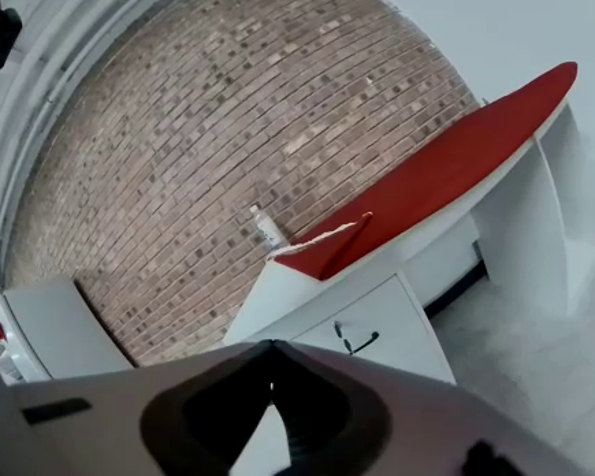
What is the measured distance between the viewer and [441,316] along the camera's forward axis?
2.966 ft

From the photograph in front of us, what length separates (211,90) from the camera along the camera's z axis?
0.83m

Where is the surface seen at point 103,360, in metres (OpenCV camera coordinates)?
(-1.213, 0.790, 0.850)

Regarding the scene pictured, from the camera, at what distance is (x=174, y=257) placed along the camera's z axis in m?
0.96

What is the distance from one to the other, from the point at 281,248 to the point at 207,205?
1.420 feet

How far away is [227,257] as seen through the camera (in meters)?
0.96

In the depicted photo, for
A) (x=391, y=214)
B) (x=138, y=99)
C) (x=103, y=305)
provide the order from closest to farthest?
(x=391, y=214)
(x=138, y=99)
(x=103, y=305)

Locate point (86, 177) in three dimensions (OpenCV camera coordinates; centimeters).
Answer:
(-131.9, -40.1, 88.9)

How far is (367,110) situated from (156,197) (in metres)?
1.12

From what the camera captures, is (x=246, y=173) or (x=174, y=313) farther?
(x=174, y=313)

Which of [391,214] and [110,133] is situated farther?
[110,133]

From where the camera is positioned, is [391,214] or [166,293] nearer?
[391,214]

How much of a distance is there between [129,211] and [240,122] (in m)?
0.78

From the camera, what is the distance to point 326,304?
0.38m

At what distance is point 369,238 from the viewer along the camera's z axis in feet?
1.12

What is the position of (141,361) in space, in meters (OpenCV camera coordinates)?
(-1.091, 0.895, 1.086)

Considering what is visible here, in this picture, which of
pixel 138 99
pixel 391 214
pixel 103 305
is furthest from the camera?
pixel 103 305

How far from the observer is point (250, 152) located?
2.895ft

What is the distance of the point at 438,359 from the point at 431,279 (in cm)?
60.1

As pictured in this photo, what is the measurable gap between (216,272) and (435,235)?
919mm

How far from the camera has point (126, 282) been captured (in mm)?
991

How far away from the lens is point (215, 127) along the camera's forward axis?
2.831 ft

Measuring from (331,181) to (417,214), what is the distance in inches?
25.13
